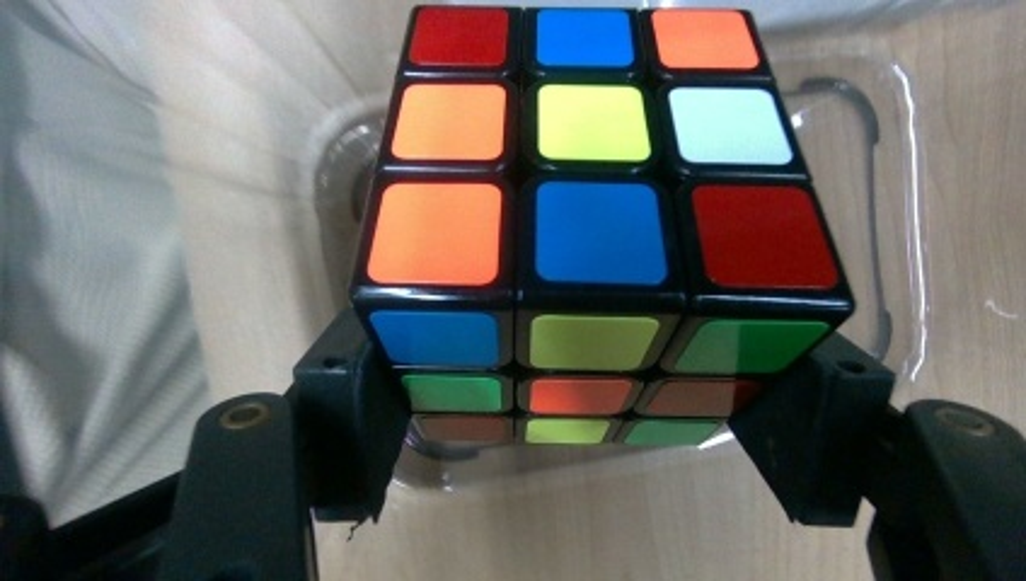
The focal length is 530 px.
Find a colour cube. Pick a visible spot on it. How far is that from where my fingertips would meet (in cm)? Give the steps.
Where the fingertips would meet: pixel (553, 320), depth ≈ 11.2 cm
Colour cube: pixel (601, 272), depth ≈ 6.2 cm
Forward = object depth - fingertip depth = 6.2 - 11.2 = -5.0 cm
Right of the fingertips ≈ 0.2 cm
Down from the fingertips ≈ -0.9 cm
Straight-line distance = sqrt(forward^2 + right^2 + down^2) = sqrt((-5.0)^2 + 0.2^2 + (-0.9)^2) = 5.1 cm
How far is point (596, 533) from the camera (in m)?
0.18
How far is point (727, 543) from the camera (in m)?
0.19
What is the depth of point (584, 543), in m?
0.18
